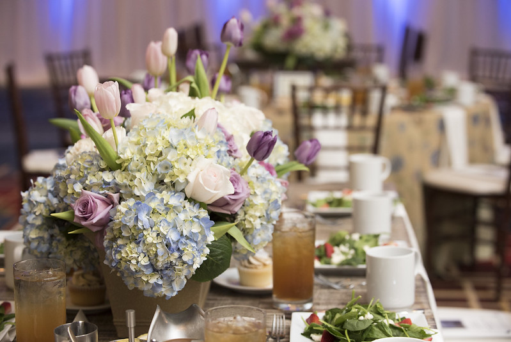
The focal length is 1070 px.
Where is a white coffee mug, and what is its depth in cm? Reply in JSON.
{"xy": [392, 275], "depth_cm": 159.6}
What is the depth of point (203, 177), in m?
1.411
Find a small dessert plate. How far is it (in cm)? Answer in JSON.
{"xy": [235, 283], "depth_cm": 171.0}
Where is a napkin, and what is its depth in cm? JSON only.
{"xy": [455, 134], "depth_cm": 369.7}
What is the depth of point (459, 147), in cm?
370.2
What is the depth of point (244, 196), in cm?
147.6
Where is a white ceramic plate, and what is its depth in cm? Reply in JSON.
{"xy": [350, 268], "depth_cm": 176.4}
